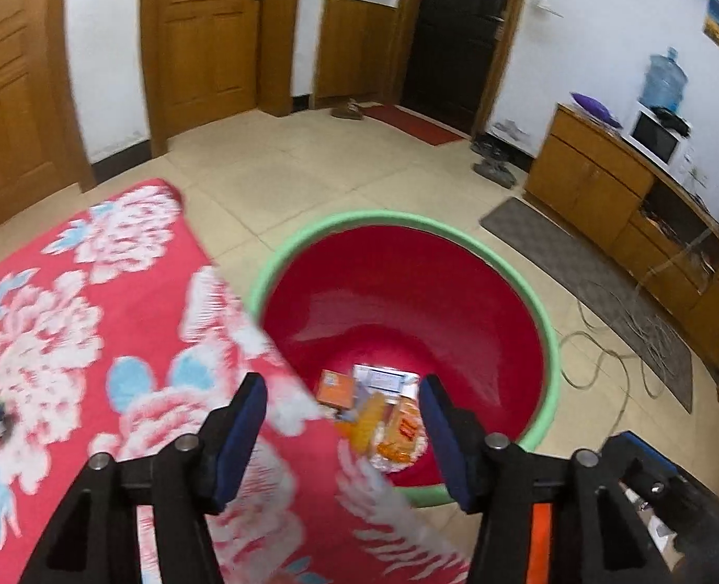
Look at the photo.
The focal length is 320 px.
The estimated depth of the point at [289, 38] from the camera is 58.8in.
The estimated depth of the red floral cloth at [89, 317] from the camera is 6.7in.
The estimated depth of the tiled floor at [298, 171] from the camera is 55.5in.
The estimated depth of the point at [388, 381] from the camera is 17.1in.
